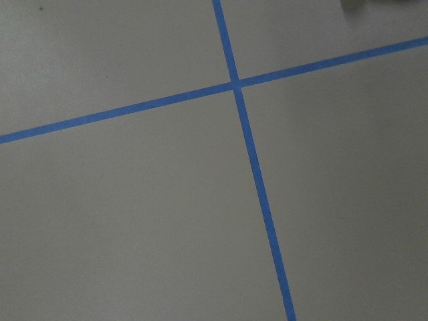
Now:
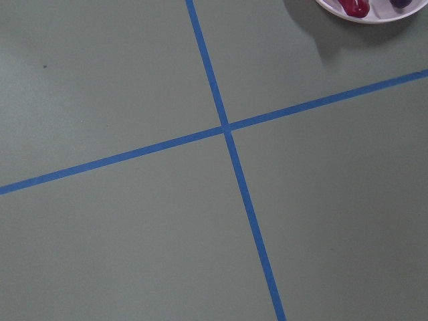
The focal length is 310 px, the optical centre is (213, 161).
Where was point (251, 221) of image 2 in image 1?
[258, 185]
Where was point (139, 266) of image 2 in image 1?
[138, 227]
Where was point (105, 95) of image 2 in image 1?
[106, 43]
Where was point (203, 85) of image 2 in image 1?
[213, 37]
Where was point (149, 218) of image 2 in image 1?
[150, 177]
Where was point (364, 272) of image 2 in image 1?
[374, 243]
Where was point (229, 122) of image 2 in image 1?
[240, 77]
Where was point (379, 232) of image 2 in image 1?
[393, 202]
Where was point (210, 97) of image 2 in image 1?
[221, 50]
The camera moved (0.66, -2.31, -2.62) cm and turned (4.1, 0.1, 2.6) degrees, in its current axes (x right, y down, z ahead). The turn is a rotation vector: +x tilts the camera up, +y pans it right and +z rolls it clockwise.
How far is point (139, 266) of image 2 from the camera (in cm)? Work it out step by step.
Match in image 1: (138, 227)
Lens distortion: small
Corrected for the turn = (138, 227) rotated by (-4.1, -0.1, -2.6) degrees = (140, 254)
Disparity in y = 254 − 266 = -12 px
Pixels from centre = 254 − 161 = 93 px
Depth = (focal length × move down − pixels from centre × move ahead) ÷ disparity = (310 × (-2.31) − 93 × (-2.62)) ÷ (-12) = (-716.1 − (-243.66)) ÷ (-12) = -472.44 ÷ (-12) = 39.4 cm
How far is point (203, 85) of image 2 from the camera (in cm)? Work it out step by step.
Match in image 1: (213, 37)
Lens distortion: small
Corrected for the turn = (213, 37) rotated by (-4.1, -0.1, -2.6) degrees = (207, 62)
Disparity in y = 62 − 85 = -23 px
Pixels from centre = 62 − 161 = -99 px
Depth = (focal length × move down − pixels from centre × move ahead) ÷ disparity = (310 × (-2.31) − (-99) × (-2.62)) ÷ (-23) = (-716.1 − 259.38) ÷ (-23) = -975.48 ÷ (-23) = 42.4 cm
